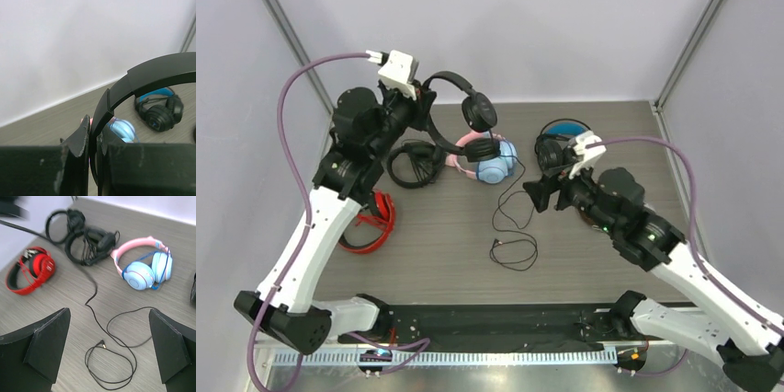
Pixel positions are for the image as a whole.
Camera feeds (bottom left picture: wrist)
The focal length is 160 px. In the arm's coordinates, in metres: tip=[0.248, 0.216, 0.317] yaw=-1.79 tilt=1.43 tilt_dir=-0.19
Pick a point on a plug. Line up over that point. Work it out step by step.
Plug: at (102, 343)
Where the gripper would land: (134, 362)
Gap right in the image ~ -0.084 m
Gap up in the image ~ 0.051 m
Image right, in the arm's axes = (cos(yaw), sin(yaw)) = (cos(-1.79), sin(-1.79)) = (-0.217, -0.976)
Image up, in the arm's axes = (-sin(yaw), cos(yaw)) = (0.976, -0.217)
Move = gap right * image right + gap up * image up = -0.084 * (-0.217, -0.976) + 0.051 * (0.976, -0.217) = (0.068, 0.071) m
Target = tip + move = (0.248, 0.216) + (0.068, 0.071) = (0.316, 0.287) m
Length of the move = sqrt(0.068**2 + 0.071**2) = 0.098 m
Lined up before the move (within 0.02 m)? 0.098 >= 0.02, so no
